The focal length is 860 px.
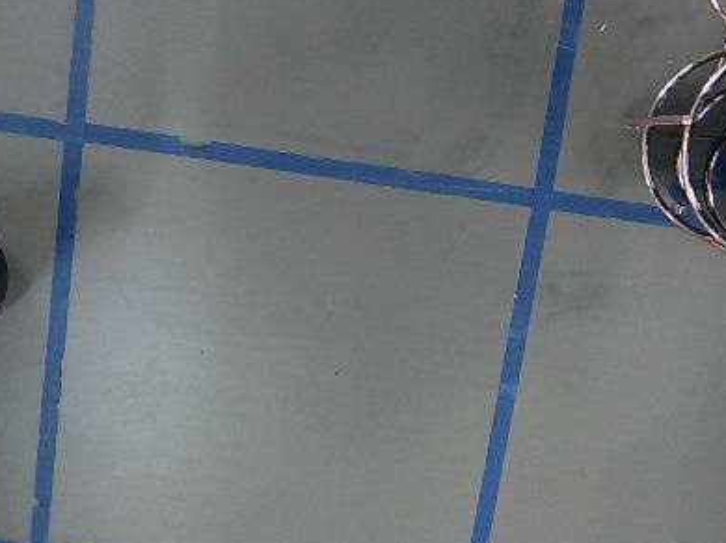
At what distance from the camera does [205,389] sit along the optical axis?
47.3 cm

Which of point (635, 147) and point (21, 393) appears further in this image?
point (21, 393)

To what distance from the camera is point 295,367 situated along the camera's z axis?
1.533 ft

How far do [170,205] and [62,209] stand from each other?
0.057 m

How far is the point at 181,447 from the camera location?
1.576ft

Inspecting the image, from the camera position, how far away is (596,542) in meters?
0.473

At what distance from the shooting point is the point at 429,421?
1.534ft

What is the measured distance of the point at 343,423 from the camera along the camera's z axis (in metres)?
0.471

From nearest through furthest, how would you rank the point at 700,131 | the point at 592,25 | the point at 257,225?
the point at 700,131, the point at 592,25, the point at 257,225

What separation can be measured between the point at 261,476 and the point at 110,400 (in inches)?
3.62

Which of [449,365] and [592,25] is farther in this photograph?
[449,365]

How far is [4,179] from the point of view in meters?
0.459

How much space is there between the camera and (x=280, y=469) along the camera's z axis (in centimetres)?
47.9

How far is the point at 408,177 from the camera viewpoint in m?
0.444

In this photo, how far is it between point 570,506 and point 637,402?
69 mm

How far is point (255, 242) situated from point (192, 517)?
6.31 inches

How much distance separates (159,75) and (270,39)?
0.198ft

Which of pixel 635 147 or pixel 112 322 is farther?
pixel 112 322

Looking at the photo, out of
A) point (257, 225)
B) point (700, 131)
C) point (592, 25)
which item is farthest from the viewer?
point (257, 225)

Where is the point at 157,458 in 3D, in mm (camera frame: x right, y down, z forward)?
(-113, 103, 482)

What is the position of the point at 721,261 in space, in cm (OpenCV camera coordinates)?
(18.7, -0.5, 44.0)

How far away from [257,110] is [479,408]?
197mm

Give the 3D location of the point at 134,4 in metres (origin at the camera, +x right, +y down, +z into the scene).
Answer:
(-0.115, -0.135, 0.438)
